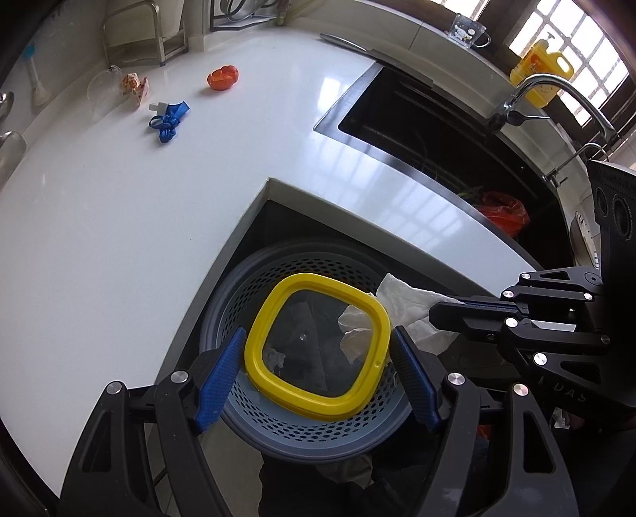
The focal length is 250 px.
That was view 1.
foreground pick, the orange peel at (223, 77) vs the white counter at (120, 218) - The white counter
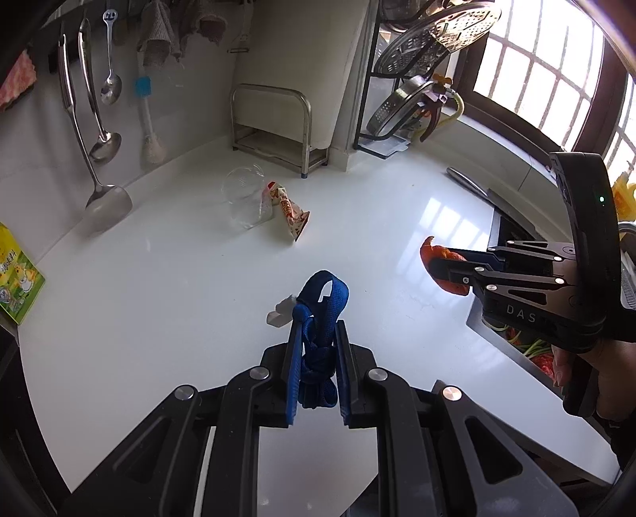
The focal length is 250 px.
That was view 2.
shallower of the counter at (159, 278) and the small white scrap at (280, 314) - The small white scrap
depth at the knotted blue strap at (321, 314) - 4.6 inches
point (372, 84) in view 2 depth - 13.8 inches
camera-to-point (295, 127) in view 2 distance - 15.0 inches
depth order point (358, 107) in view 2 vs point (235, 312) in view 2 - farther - Point (358, 107) in view 2
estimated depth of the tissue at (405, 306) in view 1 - 5.6 inches
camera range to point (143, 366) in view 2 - 8.3 inches
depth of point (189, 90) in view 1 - 10.1 inches
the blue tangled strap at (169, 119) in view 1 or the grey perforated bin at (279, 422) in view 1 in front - The blue tangled strap
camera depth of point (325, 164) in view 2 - 19.0 inches
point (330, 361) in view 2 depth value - 4.2 inches
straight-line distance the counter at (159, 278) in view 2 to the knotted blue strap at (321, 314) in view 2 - 10.9 inches
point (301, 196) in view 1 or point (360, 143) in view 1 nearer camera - Point (301, 196) in view 1
